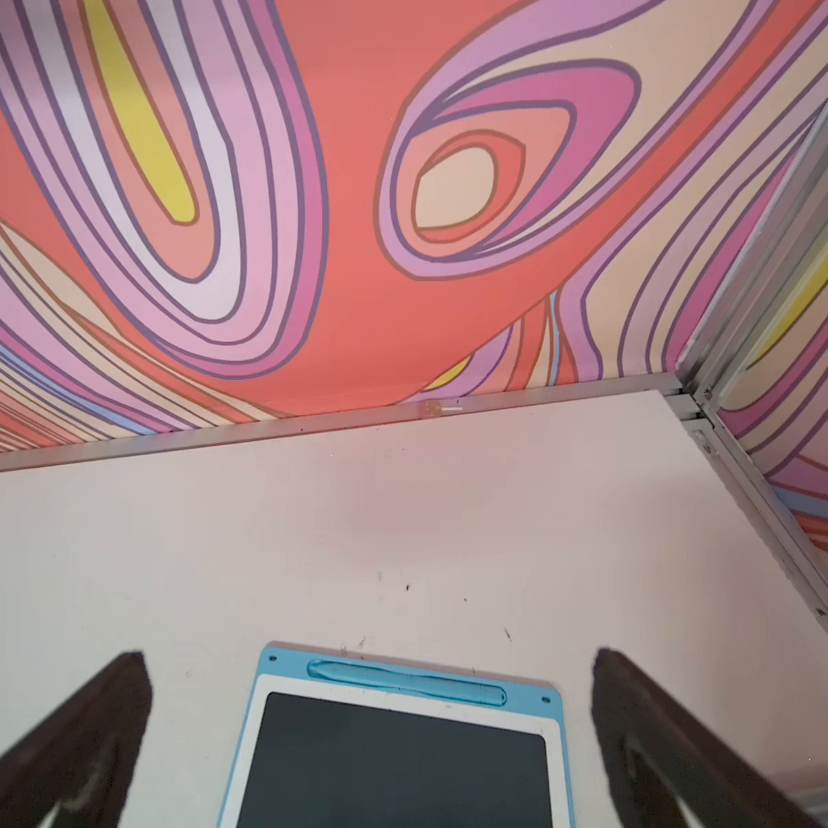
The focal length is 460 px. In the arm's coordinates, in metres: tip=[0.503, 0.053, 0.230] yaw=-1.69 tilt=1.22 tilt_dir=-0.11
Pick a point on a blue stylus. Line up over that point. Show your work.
Blue stylus: pixel (408, 680)
Spot straight below the gripper: (397, 809)
Offset right in the picture ≈ 0.008 m
Offset up in the picture ≈ 0.060 m
Picture right, in the arm's axes = (cos(yaw), sin(yaw)) = (cos(-1.69), sin(-1.69)) = (-0.119, -0.993)
Picture up, in the arm's axes = (-sin(yaw), cos(yaw)) = (0.993, -0.119)
Move = offset right × picture right + offset up × picture up = 0.008 × (-0.119, -0.993) + 0.060 × (0.993, -0.119) = (0.059, -0.015) m
New position = tip + move = (0.503, 0.053) + (0.059, -0.015) = (0.562, 0.038) m
Length of the move = √(0.059² + (-0.015)²) = 0.061 m
Already lined up (within 0.02 m)? 0.061 ≥ 0.02, so no
